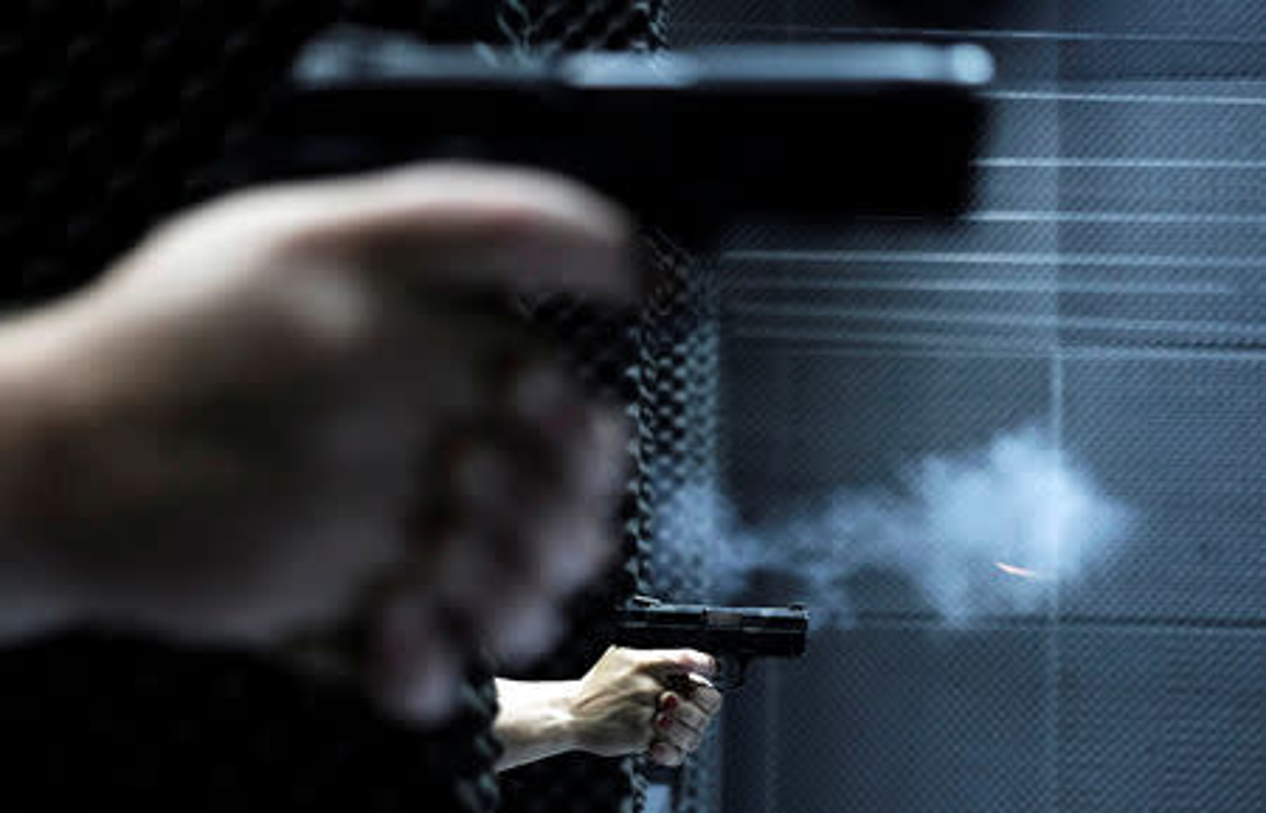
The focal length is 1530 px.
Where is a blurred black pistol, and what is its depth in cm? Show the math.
Position in the image: (654, 125)
Edges: (277, 108), (974, 136)
Apparent size = √((974 - 277)² + (136 - 108)²) = 698 px
Real size ≈ 19.0 cm
Distance from the camera = focal length × real size / apparent size = 1530 × 19.0 / 698 = 41.6 cm
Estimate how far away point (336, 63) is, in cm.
41.7
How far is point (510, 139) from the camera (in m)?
0.42
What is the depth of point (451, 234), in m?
0.36
